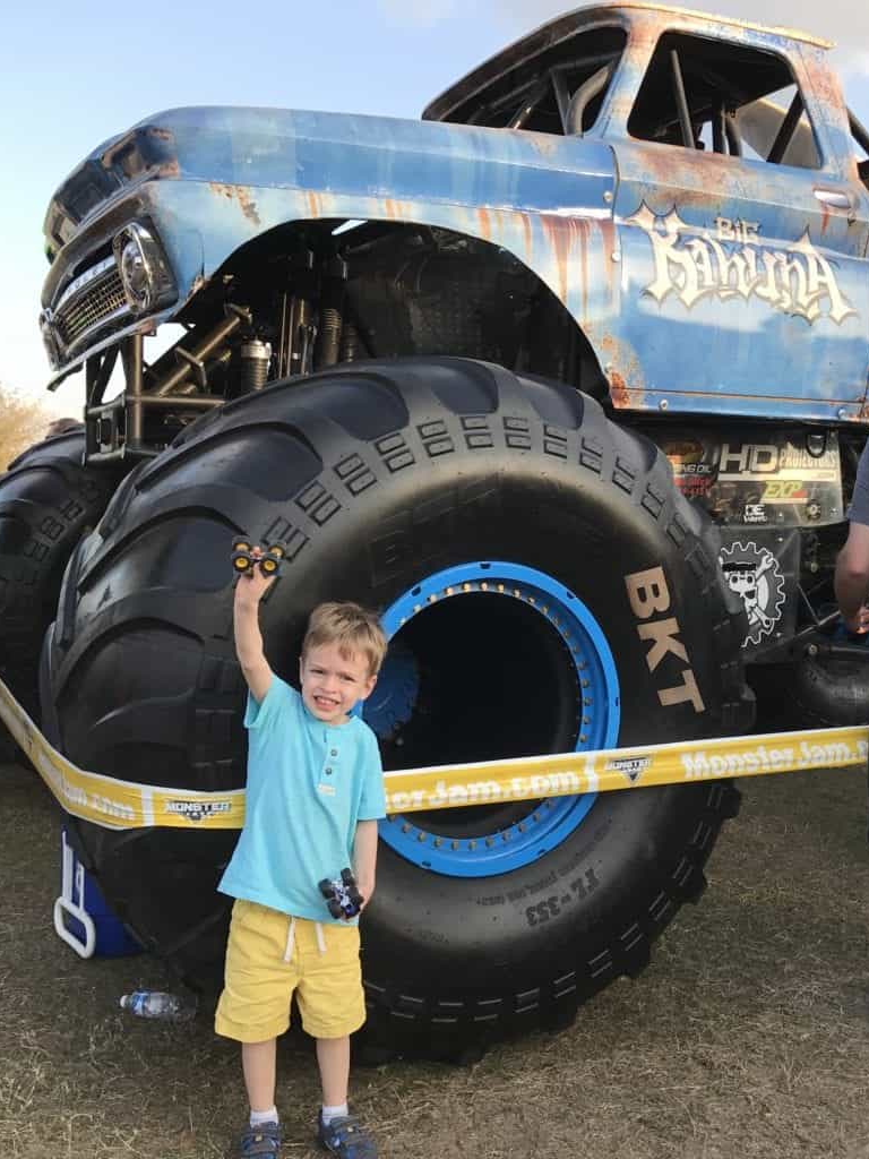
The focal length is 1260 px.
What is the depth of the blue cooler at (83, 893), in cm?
344.0
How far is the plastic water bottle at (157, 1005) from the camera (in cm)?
315.2
